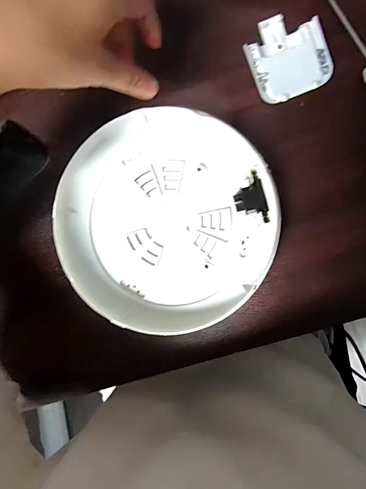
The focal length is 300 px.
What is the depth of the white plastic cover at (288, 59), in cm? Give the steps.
Edge pixels: (275, 15), (301, 95)
Actual span ≈ 8.3 cm
Span in the image = sqrt((301 - 275)^2 + (95 - 15)^2) = 84 px
Distance from the camera = focal length * actual span / span in the image = 300 * 8.3 / 84 = 29.6 cm
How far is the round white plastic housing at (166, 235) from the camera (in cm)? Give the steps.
Edge pixels: (51, 221), (281, 221)
Actual span ≈ 22.4 cm
Span in the image = 281 - 51 = 230 px
Distance from the camera = focal length * actual span / span in the image = 300 * 22.4 / 230 = 29.2 cm
